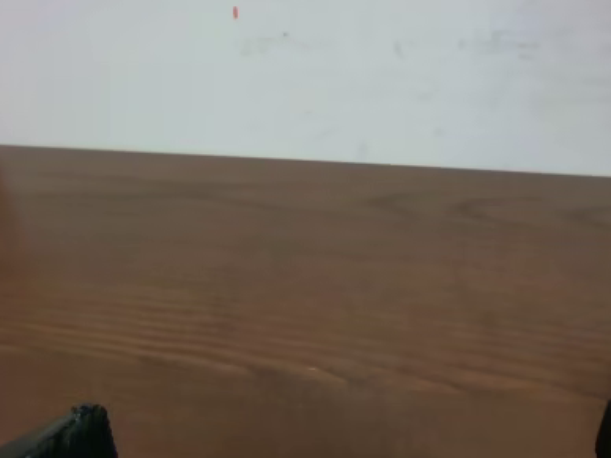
So how far away from us is the point at (408, 353) in this picture? Use millimetres. No need to be exact. Answer in JSON.

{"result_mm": 341}

Tell me the distance between the point at (591, 222) and the point at (443, 287). Use millimetres. No need to be exact. Answer in JSON.

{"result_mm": 196}

Tell me how far into the scene the point at (342, 367) sits, measured from the camera. Use millimetres. No need to be exact. Answer in JSON.

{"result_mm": 333}

